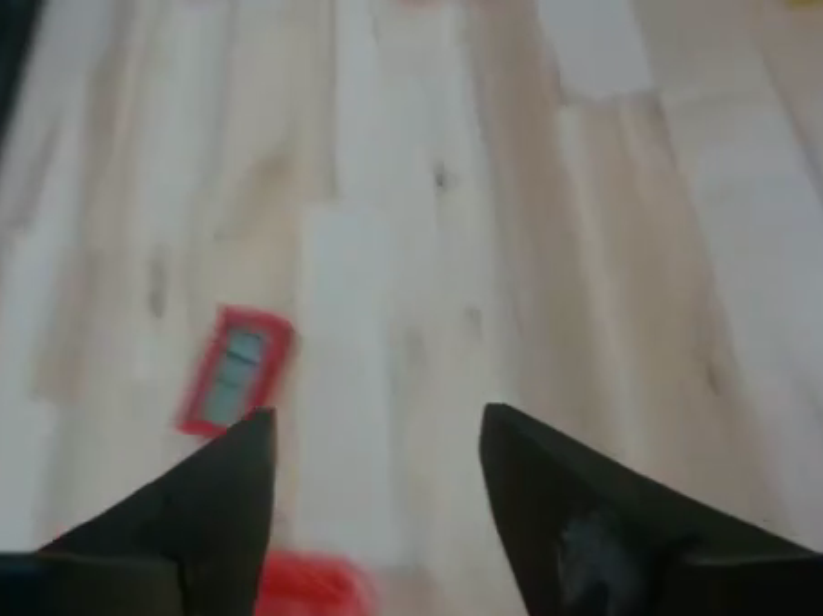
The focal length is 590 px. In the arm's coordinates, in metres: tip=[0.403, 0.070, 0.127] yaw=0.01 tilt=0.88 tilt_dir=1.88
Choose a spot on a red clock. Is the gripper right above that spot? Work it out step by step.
Red clock: pixel (242, 365)
Spot straight below the gripper: (482, 535)
Offset right in the picture ~ -0.098 m
Offset up in the picture ~ 0.078 m
Picture right, in the arm's axes = (cos(yaw), sin(yaw)) = (cos(0.01), sin(0.01)) = (1.000, 0.010)
Picture up, in the arm's axes = (-sin(yaw), cos(yaw)) = (-0.010, 1.000)
Move = offset right * picture right + offset up * picture up = -0.098 * (1.000, 0.010) + 0.078 * (-0.010, 1.000) = (-0.099, 0.077) m
New position = tip + move = (0.403, 0.070) + (-0.099, 0.077) = (0.304, 0.147) m
Distance to move = sqrt((-0.099)**2 + 0.077**2) = 0.125 m
Lined up (within 0.02 m)? 0.125 >= 0.02, so no
